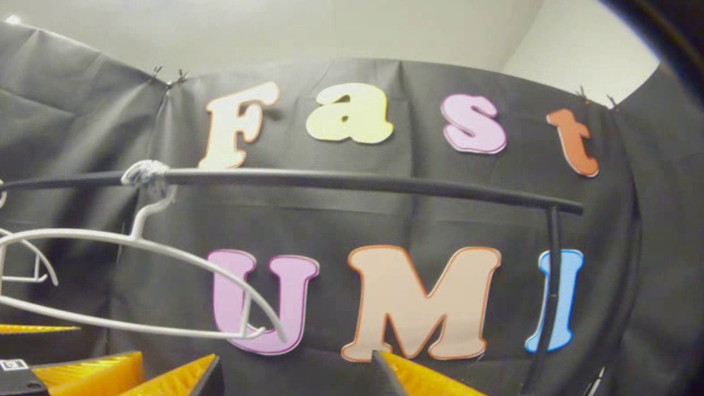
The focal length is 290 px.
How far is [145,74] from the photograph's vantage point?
838 millimetres

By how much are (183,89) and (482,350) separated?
1.432m

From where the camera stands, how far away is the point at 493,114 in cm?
78.0

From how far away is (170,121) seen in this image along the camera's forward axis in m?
0.874

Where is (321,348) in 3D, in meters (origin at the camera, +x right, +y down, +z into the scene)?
(-0.057, 0.383, 0.556)

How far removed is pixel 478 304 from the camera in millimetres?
578

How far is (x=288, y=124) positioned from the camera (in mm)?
805

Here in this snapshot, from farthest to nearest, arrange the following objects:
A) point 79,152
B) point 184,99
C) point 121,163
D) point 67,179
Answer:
point 184,99
point 121,163
point 79,152
point 67,179

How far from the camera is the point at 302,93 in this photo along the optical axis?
85.3 cm

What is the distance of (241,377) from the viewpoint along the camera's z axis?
1.707 feet

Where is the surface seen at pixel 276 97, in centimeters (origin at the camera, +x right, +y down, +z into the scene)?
(-22.7, -38.0, 85.5)

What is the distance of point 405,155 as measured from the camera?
734 mm

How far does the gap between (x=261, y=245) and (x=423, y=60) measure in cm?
95.1

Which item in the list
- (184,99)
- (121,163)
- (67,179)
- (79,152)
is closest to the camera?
(67,179)

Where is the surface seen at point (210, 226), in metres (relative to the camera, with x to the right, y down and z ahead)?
(-0.379, 0.082, 0.691)

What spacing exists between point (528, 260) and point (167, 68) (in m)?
1.609

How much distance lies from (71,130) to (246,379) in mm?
979

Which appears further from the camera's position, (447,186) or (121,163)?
(121,163)

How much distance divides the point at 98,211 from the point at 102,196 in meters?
0.056

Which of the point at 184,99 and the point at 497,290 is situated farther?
the point at 184,99

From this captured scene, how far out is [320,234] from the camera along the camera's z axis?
2.155 feet

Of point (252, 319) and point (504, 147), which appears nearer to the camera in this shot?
point (252, 319)

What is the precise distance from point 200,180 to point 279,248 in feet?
1.419
